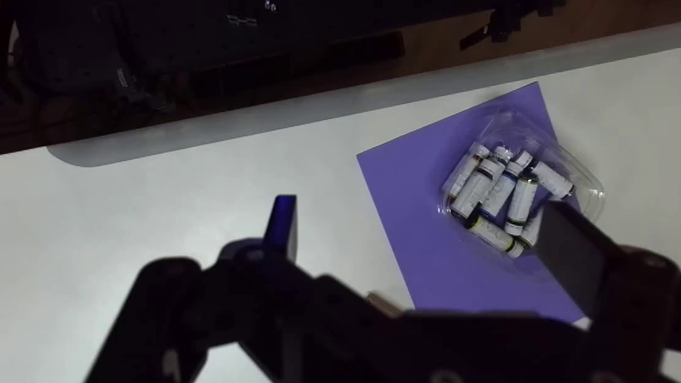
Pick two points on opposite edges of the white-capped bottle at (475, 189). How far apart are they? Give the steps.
True size: about 10.2 cm
Endpoints: (458, 213), (505, 148)
Size in the image = sqrt((505 - 458)^2 + (213 - 148)^2) = 80 px
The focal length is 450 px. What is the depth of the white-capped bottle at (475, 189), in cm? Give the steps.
Distance from the camera = focal length * true size / size in the image = 450 * 10.2 / 80 = 57.4 cm
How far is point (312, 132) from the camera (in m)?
0.557
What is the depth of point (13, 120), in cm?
123.2
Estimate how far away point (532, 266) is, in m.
0.607
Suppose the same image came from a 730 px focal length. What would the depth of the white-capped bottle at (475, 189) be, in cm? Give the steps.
Distance from the camera = focal length * true size / size in the image = 730 * 10.2 / 80 = 93.1 cm
